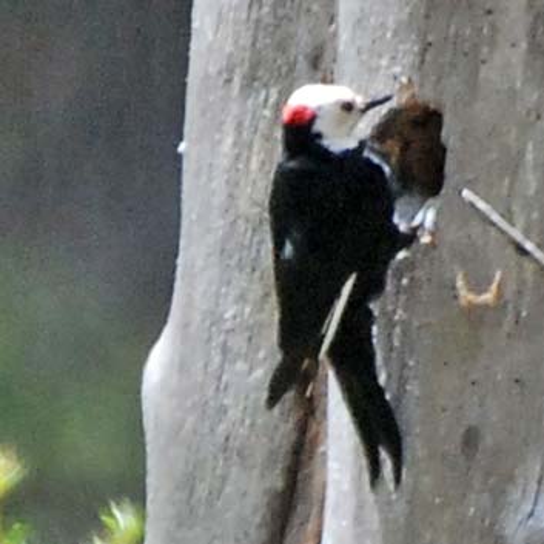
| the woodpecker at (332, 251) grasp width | 72 millimeters |
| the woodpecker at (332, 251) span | 205 millimeters |
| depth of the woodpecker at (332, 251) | 1185 millimeters |
